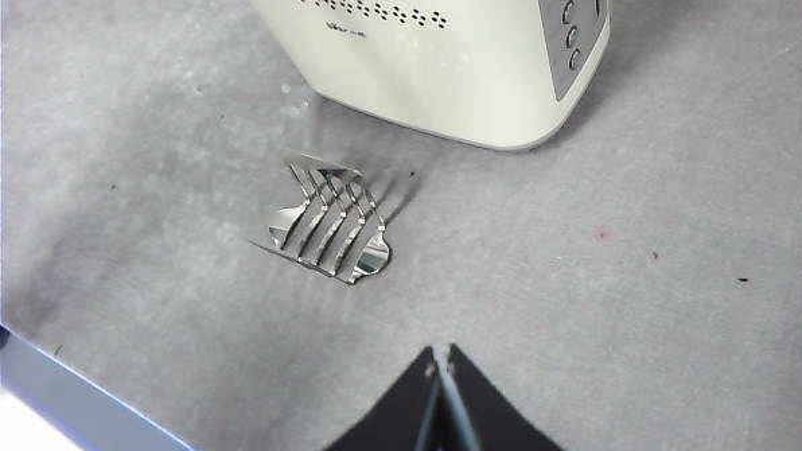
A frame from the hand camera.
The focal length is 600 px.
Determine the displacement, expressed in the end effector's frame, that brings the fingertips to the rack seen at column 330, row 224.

9.1 cm left; 9.1 cm down; 36.3 cm forward

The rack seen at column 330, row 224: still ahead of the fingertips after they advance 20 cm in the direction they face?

yes

